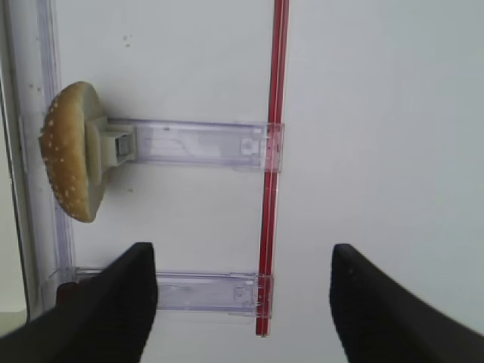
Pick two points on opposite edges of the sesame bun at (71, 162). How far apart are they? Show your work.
Actual size ≈ 7.7 cm
Endpoints: (70, 85), (73, 217)
Size in the image = √((73 - 70)² + (217 - 85)²) = 132 px
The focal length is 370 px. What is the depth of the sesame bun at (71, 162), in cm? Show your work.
Depth = focal length · actual size / size in the image = 370 · 7.7 / 132 = 21.6 cm
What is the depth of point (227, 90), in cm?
27.2
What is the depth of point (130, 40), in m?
0.262
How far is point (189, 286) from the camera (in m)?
0.312
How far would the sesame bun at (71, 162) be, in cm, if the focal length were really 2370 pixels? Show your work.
Depth = focal length · actual size / size in the image = 2370 · 7.7 / 132 = 138.2 cm
